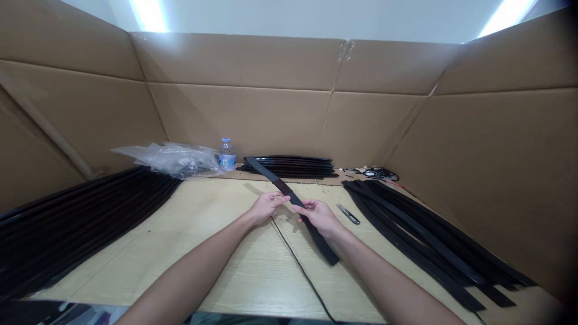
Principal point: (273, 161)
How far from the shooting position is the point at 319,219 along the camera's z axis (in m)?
0.306

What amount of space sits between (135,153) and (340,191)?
78.6 centimetres

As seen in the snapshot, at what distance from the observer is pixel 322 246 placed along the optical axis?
12.31 inches

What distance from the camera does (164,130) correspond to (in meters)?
0.677

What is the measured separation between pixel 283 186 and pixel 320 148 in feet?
1.260

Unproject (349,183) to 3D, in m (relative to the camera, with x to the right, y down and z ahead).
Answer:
(0.316, 0.120, 0.595)

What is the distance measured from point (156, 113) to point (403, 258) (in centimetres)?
103.3

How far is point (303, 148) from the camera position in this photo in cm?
68.9

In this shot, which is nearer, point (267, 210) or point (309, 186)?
point (267, 210)

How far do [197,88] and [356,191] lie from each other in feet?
2.669

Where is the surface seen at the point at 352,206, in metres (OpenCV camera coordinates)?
(0.258, 0.197, 0.472)

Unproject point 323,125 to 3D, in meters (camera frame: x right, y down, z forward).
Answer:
(0.216, -0.209, 0.617)

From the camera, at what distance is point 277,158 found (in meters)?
0.633

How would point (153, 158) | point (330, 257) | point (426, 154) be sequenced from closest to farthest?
point (330, 257)
point (153, 158)
point (426, 154)

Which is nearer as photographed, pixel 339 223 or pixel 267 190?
pixel 339 223

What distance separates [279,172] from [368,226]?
0.375 meters

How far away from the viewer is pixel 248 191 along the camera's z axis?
1.731 ft

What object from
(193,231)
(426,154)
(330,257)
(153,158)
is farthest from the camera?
(426,154)

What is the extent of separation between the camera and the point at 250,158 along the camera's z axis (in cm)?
46.5

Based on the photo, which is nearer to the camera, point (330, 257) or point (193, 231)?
point (330, 257)

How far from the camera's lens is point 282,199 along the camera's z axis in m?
0.373

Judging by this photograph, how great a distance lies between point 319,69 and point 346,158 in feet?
1.639

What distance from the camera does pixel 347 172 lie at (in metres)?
0.704
